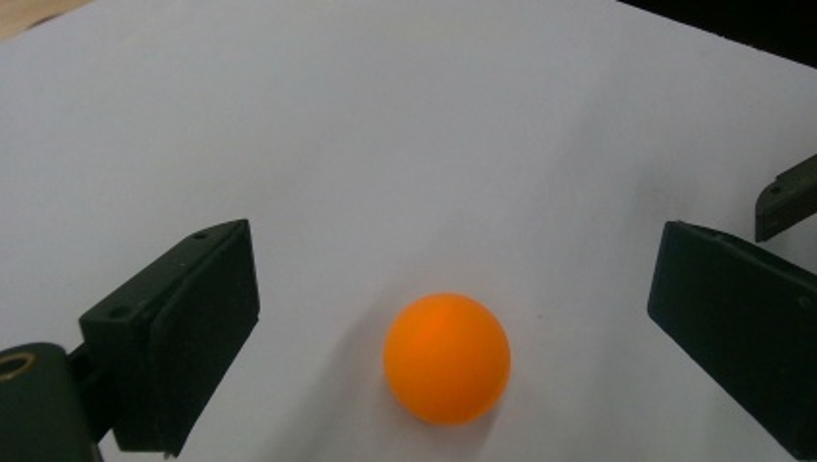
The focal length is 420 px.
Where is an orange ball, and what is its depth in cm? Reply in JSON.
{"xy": [446, 351], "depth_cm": 11.9}
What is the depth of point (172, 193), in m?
0.182
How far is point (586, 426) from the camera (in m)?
0.145
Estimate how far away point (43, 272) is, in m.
0.156
